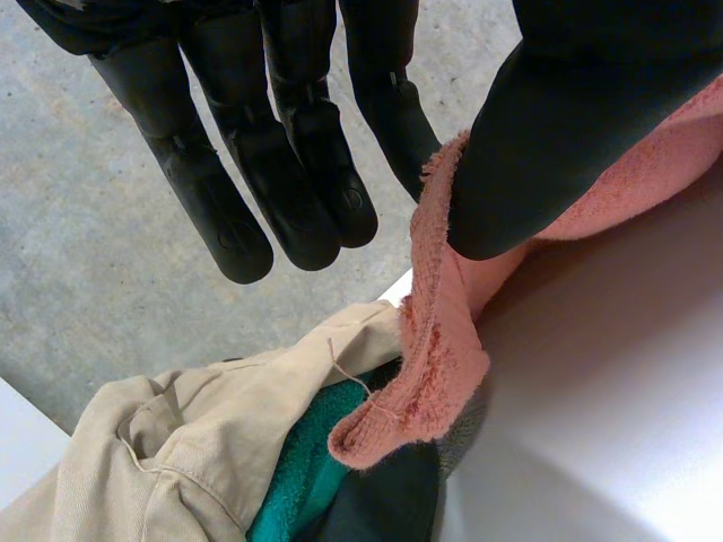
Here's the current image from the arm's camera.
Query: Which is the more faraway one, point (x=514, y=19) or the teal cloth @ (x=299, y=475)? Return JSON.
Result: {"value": "point (x=514, y=19)"}
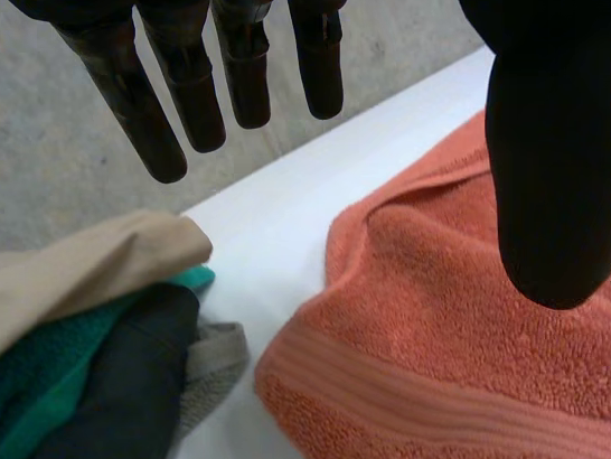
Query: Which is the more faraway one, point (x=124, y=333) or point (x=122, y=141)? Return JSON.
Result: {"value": "point (x=122, y=141)"}
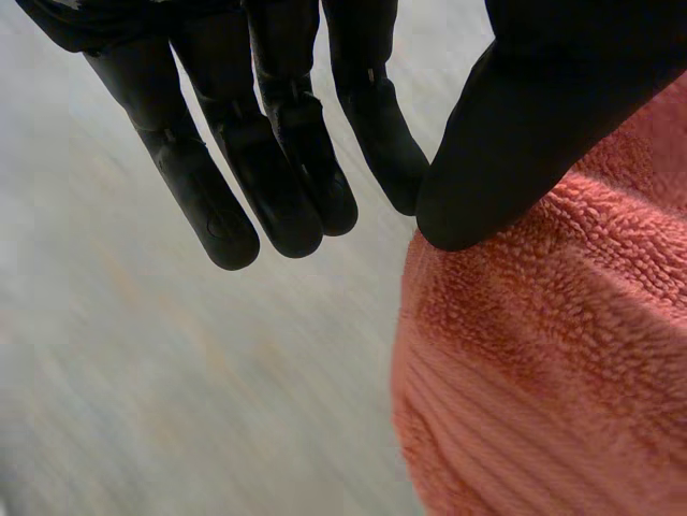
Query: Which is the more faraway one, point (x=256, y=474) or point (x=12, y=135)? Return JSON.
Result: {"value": "point (x=12, y=135)"}
